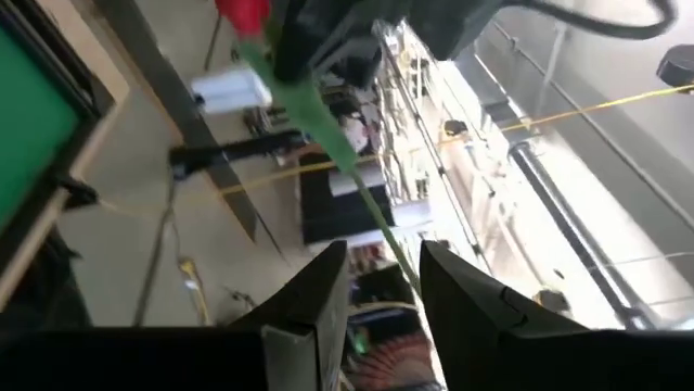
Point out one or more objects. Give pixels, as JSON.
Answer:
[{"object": "red bud", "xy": [244, 13]}]

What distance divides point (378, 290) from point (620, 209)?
6.529 ft

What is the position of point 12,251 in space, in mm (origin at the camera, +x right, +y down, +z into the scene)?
(-405, 62, 412)

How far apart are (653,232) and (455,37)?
2.995 m

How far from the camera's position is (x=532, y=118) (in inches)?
140.40

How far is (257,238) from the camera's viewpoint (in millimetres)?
4132

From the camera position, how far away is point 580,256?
2799 mm

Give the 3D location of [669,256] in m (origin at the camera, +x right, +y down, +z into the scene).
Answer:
(2.123, 0.385, 2.317)

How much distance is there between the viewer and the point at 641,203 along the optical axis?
2488 mm

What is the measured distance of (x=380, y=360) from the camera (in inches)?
110.17

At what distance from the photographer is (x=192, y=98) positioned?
323.6cm

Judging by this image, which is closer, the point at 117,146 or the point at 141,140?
the point at 117,146

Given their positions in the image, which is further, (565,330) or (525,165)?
(525,165)

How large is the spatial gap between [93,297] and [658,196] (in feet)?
11.193

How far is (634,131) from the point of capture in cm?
250.7

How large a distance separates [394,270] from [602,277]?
5.372 ft

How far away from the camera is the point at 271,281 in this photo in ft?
13.973

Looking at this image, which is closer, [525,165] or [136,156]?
[136,156]
